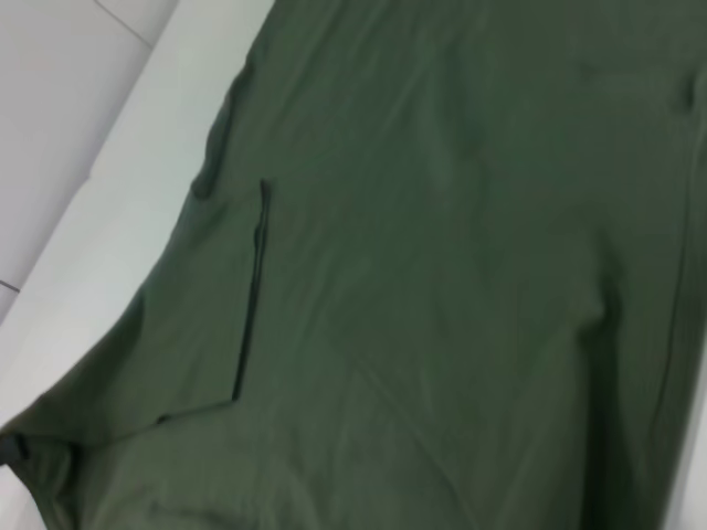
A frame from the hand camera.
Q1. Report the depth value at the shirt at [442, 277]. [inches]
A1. 13.1 in.

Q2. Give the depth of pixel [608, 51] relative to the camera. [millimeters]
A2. Approximately 335 mm.

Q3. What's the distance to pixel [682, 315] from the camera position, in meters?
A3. Looks like 0.241 m.

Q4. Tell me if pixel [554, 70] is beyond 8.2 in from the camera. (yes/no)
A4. yes

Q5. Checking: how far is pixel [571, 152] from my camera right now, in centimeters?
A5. Estimated at 31.6 cm.

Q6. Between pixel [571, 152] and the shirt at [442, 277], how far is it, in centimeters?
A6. Somewhere around 8.4 cm.

